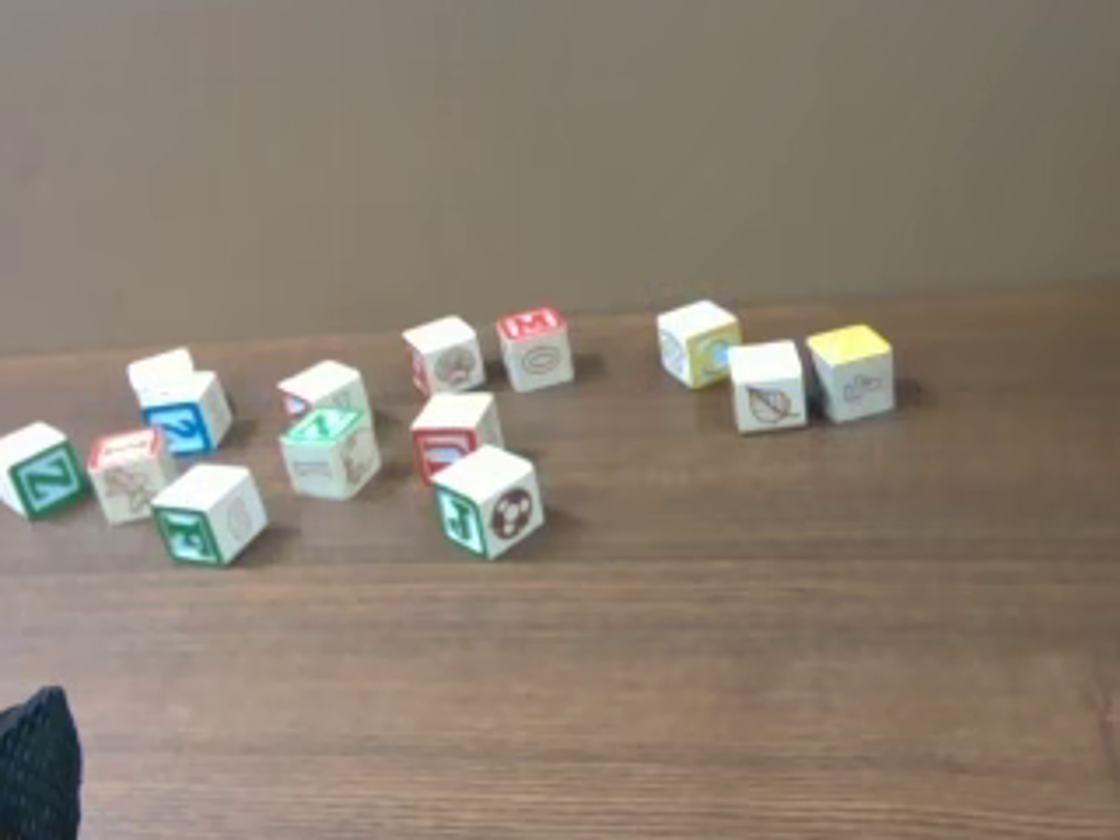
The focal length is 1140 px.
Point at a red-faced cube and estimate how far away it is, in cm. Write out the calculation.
Pixel: (453, 425)
Opposite edges: (415, 446), (494, 407)
Size in pixels = √((494 - 415)² + (446 - 407)²) = 88 px
Actual size ≈ 3.8 cm
Depth = focal length · actual size / size in pixels = 1140 · 3.8 / 88 = 49.2 cm
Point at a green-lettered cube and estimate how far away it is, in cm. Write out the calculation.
Pixel: (33, 467)
Opposite edges: (19, 433), (52, 510)
Size in pixels = √((52 - 19)² + (510 - 433)²) = 84 px
Actual size ≈ 3.9 cm
Depth = focal length · actual size / size in pixels = 1140 · 3.9 / 84 = 52.9 cm
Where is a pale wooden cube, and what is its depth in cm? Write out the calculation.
Pixel: (484, 488)
Opposite edges: (442, 526), (536, 479)
Size in pixels = √((536 - 442)² + (526 - 479)²) = 105 px
Actual size ≈ 4.3 cm
Depth = focal length · actual size / size in pixels = 1140 · 4.3 / 105 = 46.7 cm
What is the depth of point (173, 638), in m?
0.426
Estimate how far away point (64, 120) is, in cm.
64.2
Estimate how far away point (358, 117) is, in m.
0.620
